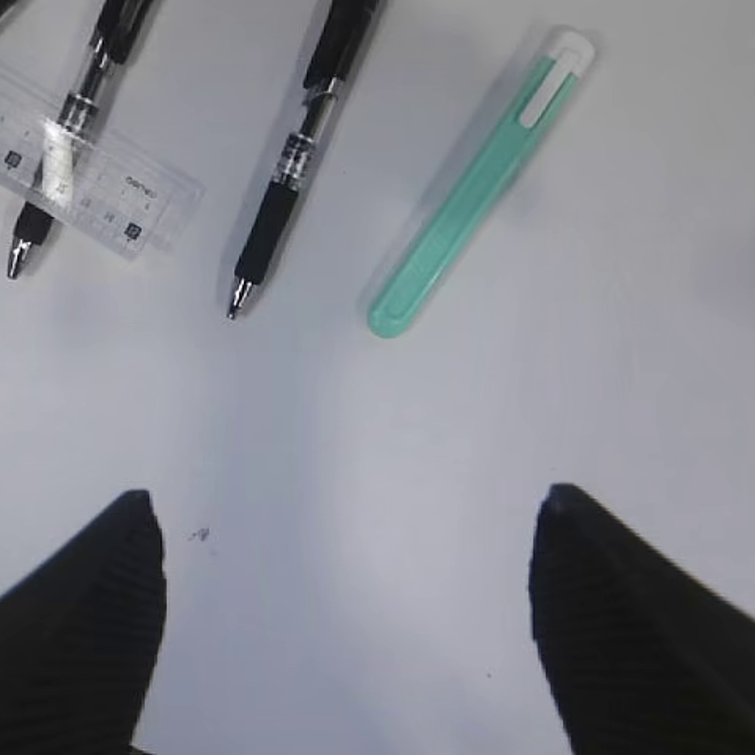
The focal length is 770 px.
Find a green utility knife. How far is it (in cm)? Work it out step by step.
Pixel: (568, 55)
Edge pixels: (379, 334), (583, 35)
Size in pixels = √((583 - 379)² + (334 - 35)²) = 362 px
True size ≈ 12.8 cm
Depth = focal length × true size / size in pixels = 770 × 12.8 / 362 = 27.2 cm
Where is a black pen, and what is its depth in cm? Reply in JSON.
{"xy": [337, 43], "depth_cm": 27.8}
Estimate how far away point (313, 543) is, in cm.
30.8
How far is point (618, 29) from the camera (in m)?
0.28
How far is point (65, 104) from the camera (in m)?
0.28
